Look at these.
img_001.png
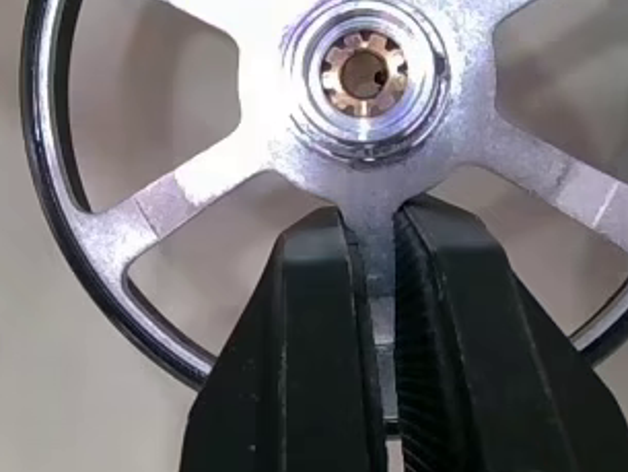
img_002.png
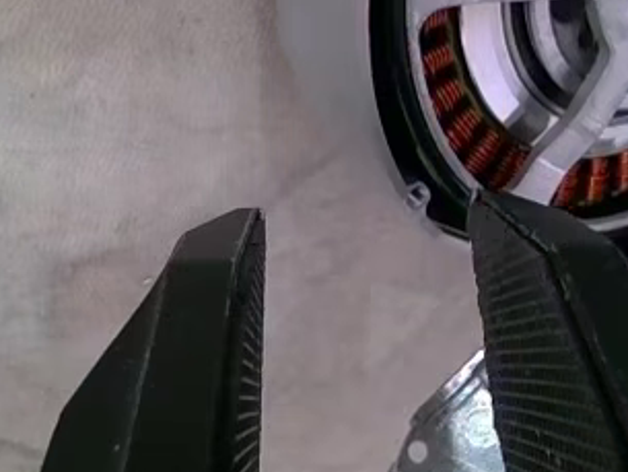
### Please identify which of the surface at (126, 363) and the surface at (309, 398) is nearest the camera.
The surface at (126, 363).

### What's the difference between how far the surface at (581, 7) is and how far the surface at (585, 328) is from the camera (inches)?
2.1 in.

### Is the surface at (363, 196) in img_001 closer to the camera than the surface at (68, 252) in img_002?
Yes.

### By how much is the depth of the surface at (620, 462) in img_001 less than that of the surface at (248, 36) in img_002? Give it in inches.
2.1 in.

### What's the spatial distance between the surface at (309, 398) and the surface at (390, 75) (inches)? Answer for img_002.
2.6 in.

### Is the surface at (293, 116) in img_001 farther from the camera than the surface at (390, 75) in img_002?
No.

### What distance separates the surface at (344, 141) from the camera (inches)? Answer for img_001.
3.8 in.

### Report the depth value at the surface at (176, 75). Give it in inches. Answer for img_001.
4.9 in.

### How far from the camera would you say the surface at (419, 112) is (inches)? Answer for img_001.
3.8 in.

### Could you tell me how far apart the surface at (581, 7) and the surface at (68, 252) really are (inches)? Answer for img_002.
3.4 in.

